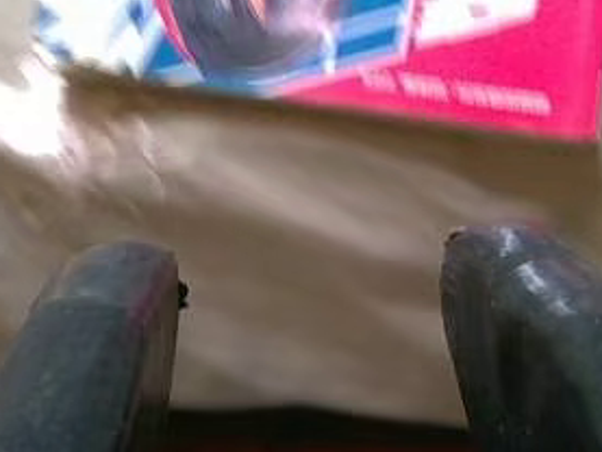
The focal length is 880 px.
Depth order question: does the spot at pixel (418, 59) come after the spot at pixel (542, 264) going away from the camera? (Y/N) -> Y.
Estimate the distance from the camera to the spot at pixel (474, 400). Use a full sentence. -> Measured from the camera, the spot at pixel (474, 400) is 3.7 inches away.
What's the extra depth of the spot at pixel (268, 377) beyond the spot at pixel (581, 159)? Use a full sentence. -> Relative to the spot at pixel (581, 159), the spot at pixel (268, 377) is further back by 1.5 inches.
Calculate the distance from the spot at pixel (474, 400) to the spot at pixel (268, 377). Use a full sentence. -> The estimated distance from the spot at pixel (268, 377) to the spot at pixel (474, 400) is 7.7 inches.
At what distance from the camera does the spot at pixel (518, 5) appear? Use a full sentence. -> The photo places the spot at pixel (518, 5) at a depth of 9.7 inches.
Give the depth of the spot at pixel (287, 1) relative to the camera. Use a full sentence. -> Along the camera's viewing axis, the spot at pixel (287, 1) is 9.9 inches out.
